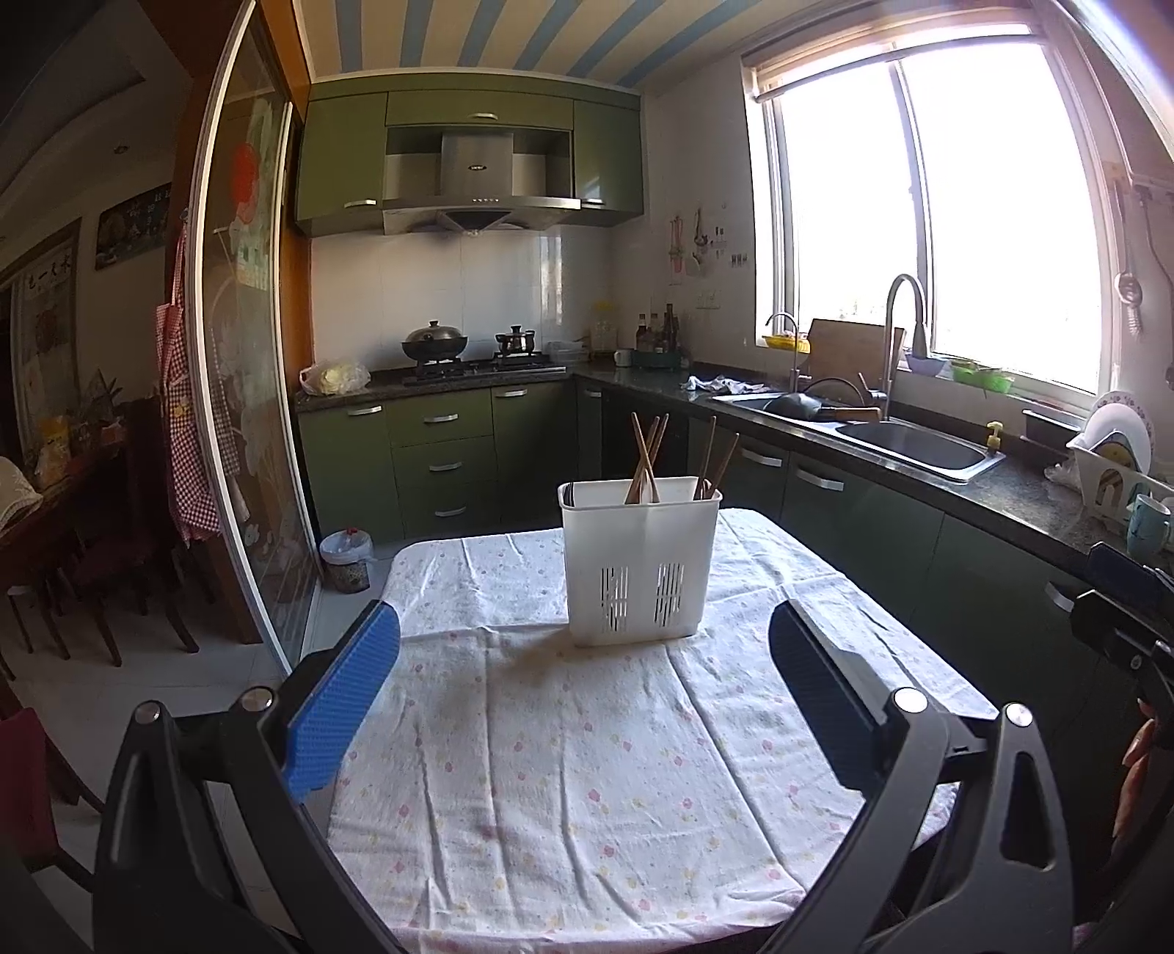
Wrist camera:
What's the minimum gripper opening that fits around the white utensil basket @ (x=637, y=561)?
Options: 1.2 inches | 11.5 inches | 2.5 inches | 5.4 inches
5.4 inches

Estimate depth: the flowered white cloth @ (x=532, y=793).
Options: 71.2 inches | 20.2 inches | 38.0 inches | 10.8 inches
10.8 inches

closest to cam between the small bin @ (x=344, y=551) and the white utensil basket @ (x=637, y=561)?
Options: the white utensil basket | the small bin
the white utensil basket

